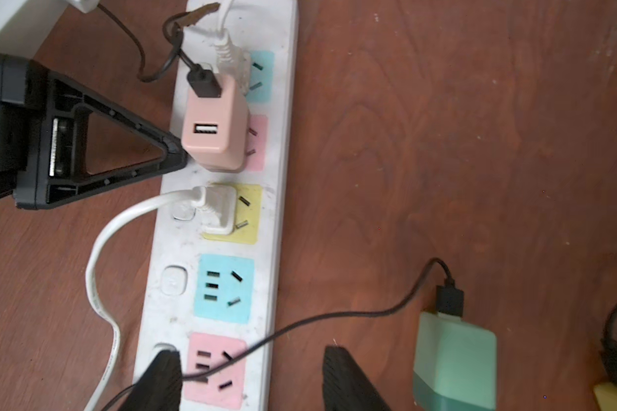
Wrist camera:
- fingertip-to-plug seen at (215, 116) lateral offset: left 23 mm
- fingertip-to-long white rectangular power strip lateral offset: left 29 mm
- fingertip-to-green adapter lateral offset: right 93 mm
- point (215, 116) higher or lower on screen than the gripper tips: higher
